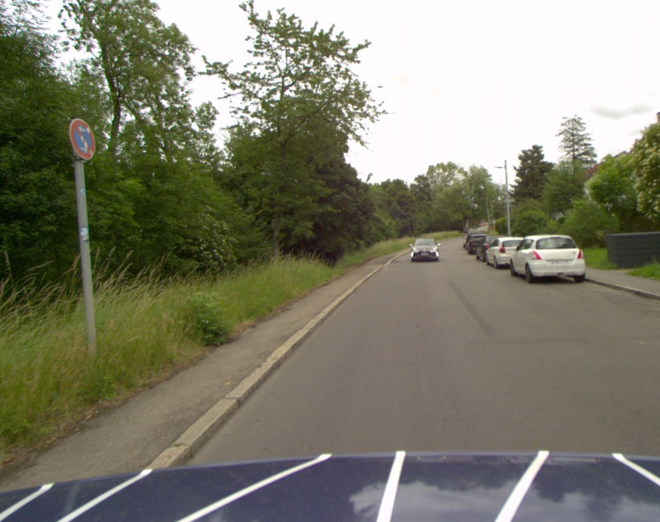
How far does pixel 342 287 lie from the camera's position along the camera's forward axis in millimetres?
13943

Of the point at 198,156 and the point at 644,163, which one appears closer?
the point at 644,163

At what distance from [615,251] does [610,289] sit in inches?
192

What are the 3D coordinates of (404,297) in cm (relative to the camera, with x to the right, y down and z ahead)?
(203, 94, 1079)

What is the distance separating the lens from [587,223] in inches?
840

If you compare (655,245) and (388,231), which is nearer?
(655,245)

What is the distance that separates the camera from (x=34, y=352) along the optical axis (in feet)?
15.4

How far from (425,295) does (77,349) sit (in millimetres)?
8168

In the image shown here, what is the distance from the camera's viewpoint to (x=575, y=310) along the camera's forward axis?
316 inches

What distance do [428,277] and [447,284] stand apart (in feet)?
7.92

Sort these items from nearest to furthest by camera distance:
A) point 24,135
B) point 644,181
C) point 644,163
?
point 24,135, point 644,163, point 644,181

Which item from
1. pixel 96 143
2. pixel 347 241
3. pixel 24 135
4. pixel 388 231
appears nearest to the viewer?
pixel 24 135

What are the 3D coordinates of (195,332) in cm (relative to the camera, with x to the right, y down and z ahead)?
(-187, 104, 672)

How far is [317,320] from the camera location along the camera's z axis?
8.58m

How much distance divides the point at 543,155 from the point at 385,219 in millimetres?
39990

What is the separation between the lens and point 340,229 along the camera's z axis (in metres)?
41.5

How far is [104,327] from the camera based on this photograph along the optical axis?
513 centimetres

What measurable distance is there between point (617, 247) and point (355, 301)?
10.2 metres

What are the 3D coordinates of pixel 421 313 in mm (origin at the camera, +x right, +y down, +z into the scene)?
(1996, 1089, 8692)

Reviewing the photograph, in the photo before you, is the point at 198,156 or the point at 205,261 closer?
the point at 205,261

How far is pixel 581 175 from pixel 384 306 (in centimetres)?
5491

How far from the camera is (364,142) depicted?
2065 centimetres

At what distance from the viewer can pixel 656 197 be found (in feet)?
51.1
